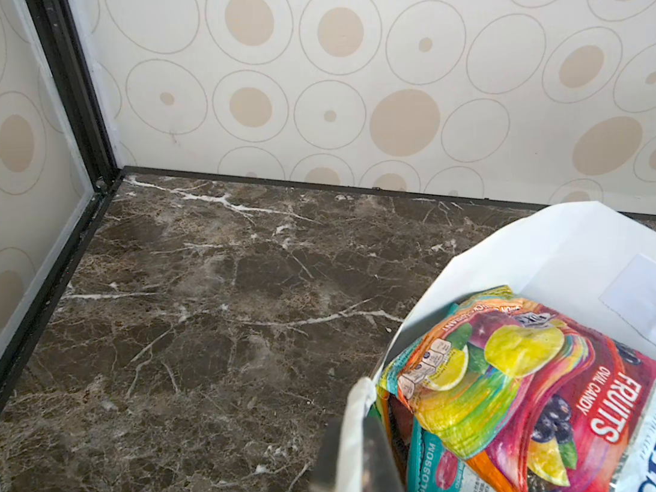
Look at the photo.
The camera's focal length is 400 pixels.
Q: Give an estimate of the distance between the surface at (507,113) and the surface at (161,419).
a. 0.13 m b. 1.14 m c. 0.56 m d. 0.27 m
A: c. 0.56 m
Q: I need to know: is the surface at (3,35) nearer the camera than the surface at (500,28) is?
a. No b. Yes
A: b. Yes
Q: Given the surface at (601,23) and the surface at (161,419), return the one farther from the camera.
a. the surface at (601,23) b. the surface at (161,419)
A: a. the surface at (601,23)
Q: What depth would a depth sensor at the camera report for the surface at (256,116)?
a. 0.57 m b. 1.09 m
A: a. 0.57 m
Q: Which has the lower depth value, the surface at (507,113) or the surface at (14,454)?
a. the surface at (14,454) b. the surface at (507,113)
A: a. the surface at (14,454)
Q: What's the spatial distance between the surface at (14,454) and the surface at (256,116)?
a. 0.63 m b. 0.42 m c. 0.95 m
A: b. 0.42 m
